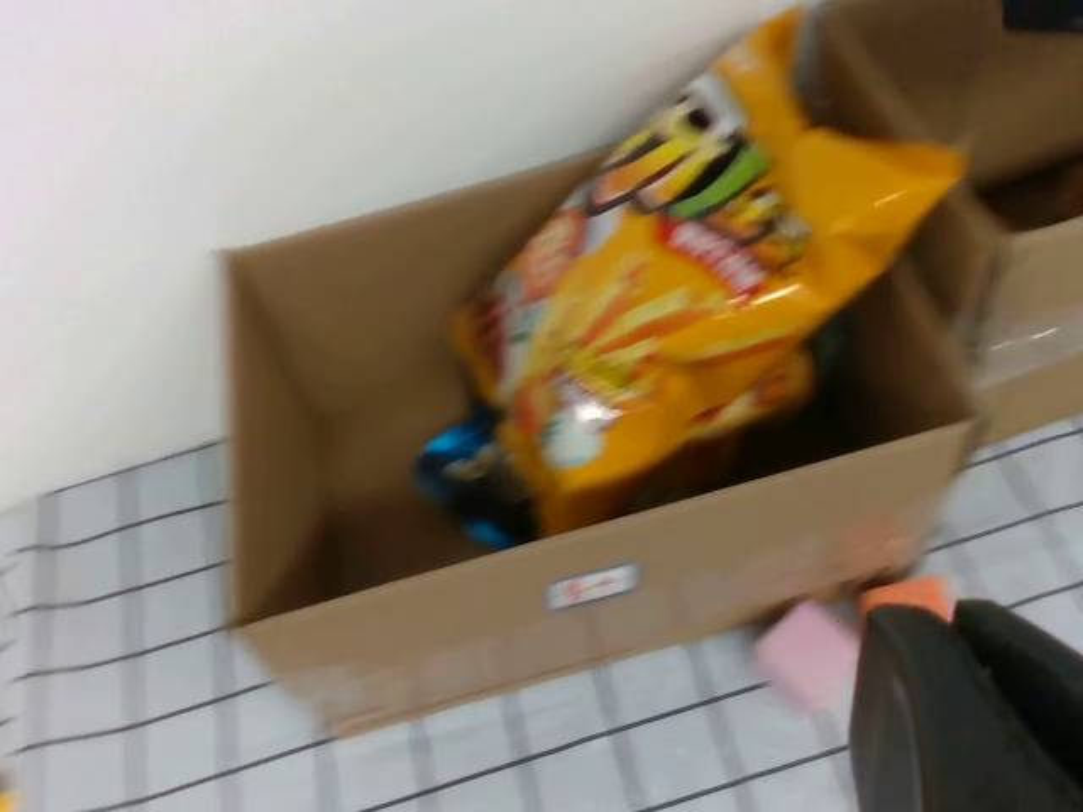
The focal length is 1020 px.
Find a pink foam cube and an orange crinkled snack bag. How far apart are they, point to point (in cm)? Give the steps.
Pink foam cube: pixel (806, 655), depth ≈ 48.3 cm
Orange crinkled snack bag: pixel (728, 229), depth ≈ 45.1 cm
Gap across the image ≈ 20.0 cm
Depth gap = 48.3 - 45.1 = 3.2 cm
Total distance = √(gap across the image² + depth gap²) = √(20.0² + 3.2²) = 20.3 cm
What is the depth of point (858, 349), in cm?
51.1
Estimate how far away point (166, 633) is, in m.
0.57
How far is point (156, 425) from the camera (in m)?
0.61
